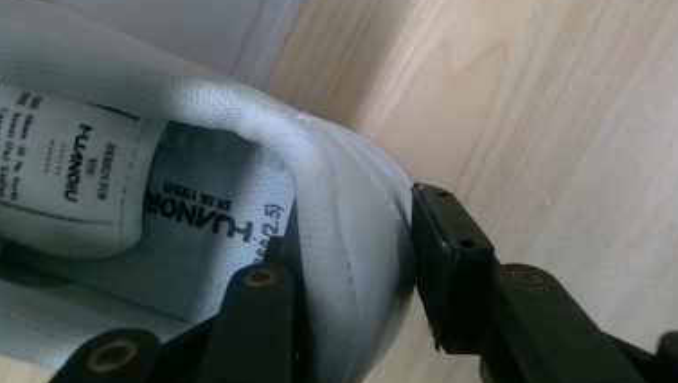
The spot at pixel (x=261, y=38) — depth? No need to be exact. 16 cm
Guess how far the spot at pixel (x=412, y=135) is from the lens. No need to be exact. 16 cm
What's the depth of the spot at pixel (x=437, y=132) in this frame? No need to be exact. 16 cm
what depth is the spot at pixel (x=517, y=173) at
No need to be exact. 16 cm
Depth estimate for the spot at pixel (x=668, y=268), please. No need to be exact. 16 cm
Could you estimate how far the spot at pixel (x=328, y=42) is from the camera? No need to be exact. 17 cm
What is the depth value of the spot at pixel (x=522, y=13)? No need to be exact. 16 cm
